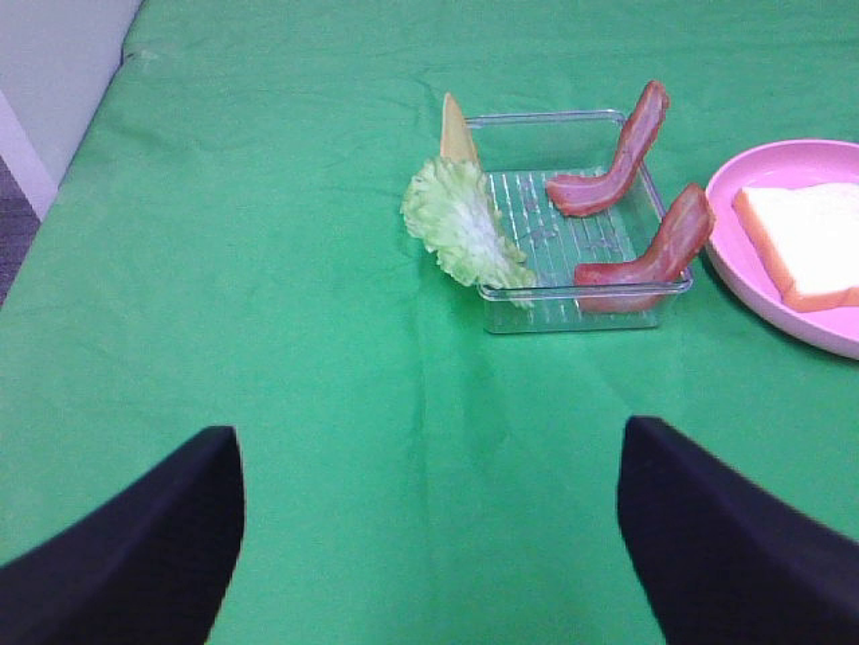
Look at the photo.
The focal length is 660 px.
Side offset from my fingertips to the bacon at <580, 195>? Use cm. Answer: 12.9 centimeters to the right.
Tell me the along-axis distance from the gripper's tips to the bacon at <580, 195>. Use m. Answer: Still 0.422 meters.
